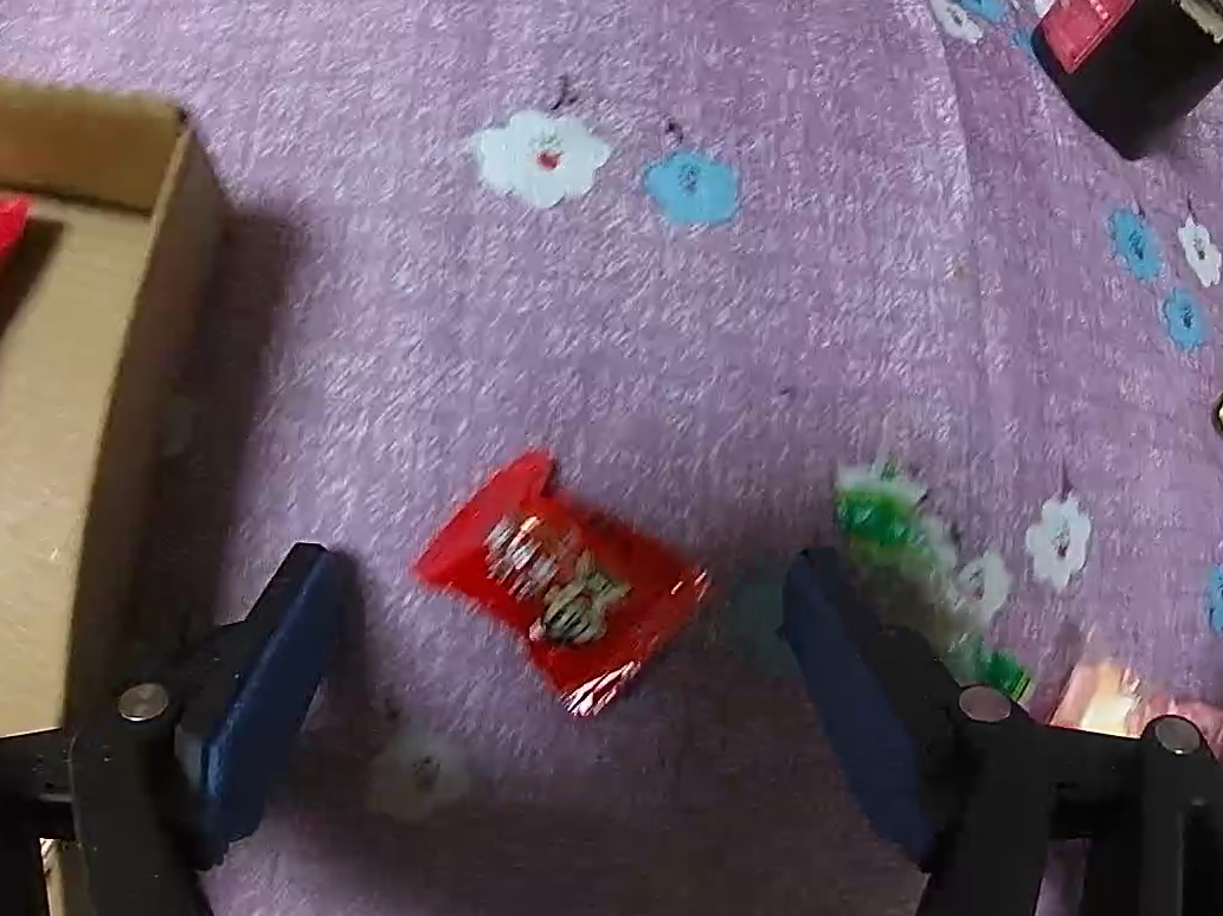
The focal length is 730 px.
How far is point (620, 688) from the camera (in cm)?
12.1
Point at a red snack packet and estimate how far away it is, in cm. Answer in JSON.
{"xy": [561, 586], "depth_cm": 11.5}
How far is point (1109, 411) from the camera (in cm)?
15.3
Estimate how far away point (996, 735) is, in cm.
6.4
